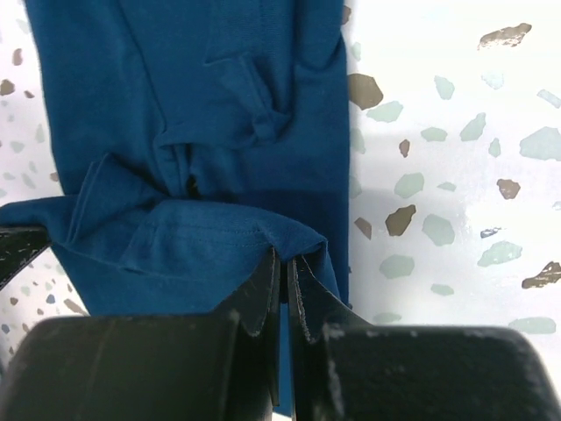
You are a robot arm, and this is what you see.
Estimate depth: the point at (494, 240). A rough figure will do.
I'd estimate 7 inches.
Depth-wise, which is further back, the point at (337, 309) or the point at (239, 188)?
The point at (239, 188) sits farther back.
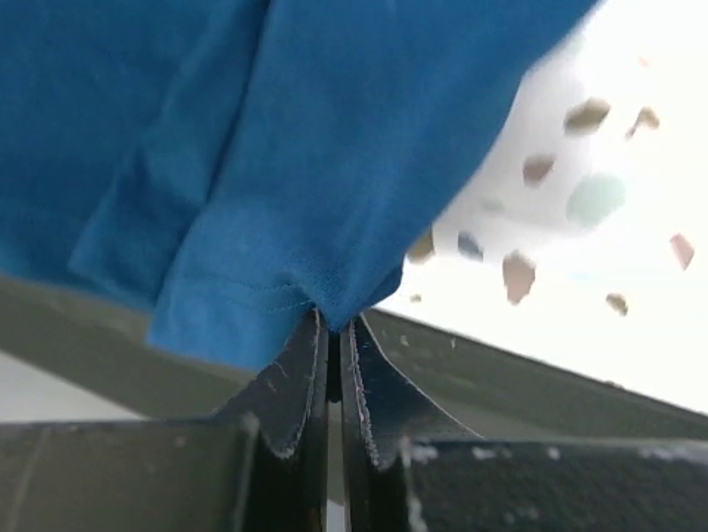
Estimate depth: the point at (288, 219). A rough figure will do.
I'd estimate 7 inches.
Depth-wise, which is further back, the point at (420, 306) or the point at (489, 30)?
The point at (420, 306) sits farther back.
